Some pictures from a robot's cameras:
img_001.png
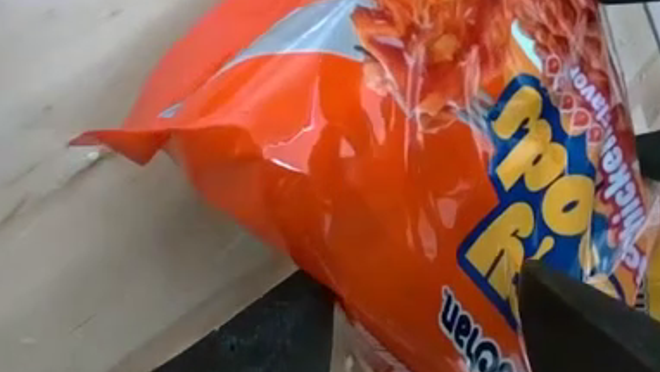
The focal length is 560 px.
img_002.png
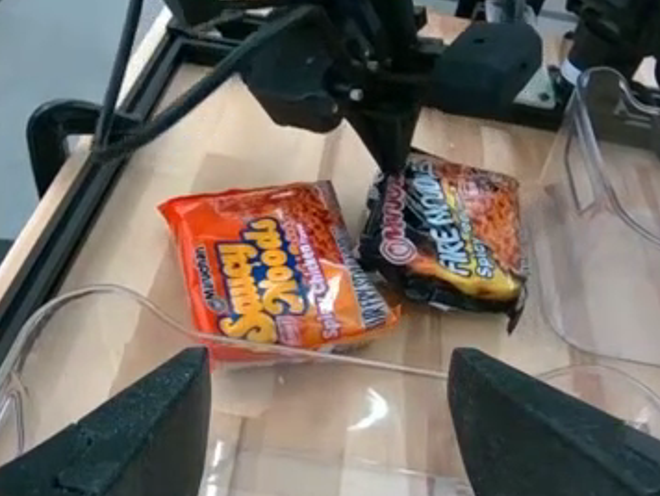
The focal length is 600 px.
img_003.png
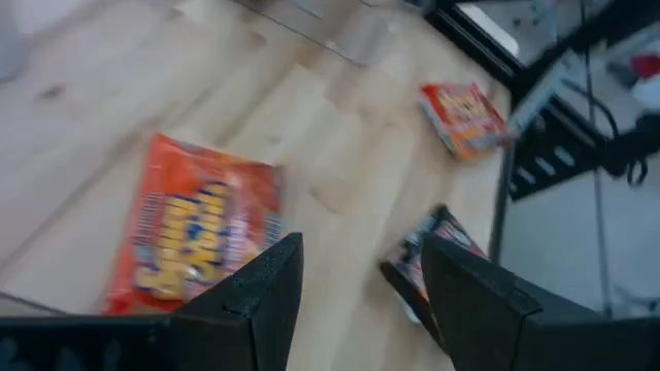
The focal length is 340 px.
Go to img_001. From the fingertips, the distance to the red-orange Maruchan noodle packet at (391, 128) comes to four centimetres.
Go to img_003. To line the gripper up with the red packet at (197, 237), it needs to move ten centimetres to the left.
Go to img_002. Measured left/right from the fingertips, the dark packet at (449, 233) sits nine centimetres to the right.
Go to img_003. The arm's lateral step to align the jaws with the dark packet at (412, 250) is seven centimetres to the right.
